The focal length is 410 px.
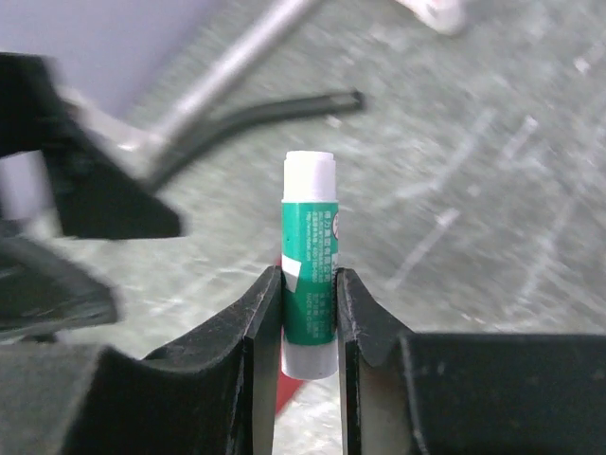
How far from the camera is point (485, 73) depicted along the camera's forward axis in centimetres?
40.9

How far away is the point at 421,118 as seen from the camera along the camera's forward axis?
42.5 cm

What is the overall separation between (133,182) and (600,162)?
36.6 cm

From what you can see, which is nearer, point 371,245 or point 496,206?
point 496,206

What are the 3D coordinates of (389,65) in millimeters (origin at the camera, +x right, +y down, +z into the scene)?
(100, -185, 464)

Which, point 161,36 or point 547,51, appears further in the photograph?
point 161,36

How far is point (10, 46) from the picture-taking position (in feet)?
1.781

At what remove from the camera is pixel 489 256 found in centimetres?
35.3

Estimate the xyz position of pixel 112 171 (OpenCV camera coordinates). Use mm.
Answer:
(-105, -31, 233)

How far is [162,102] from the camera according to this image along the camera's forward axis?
628 mm

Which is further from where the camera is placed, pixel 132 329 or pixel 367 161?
pixel 132 329

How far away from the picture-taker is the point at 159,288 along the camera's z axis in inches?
20.18

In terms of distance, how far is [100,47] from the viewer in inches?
23.78

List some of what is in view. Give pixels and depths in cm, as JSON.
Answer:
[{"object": "green-and-white glue stick", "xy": [309, 256], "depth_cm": 13.7}]

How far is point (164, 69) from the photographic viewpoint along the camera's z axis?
65.5cm

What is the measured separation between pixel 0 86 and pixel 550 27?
1.497 feet

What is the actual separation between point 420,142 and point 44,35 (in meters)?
0.508

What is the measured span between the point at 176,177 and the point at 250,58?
189 millimetres
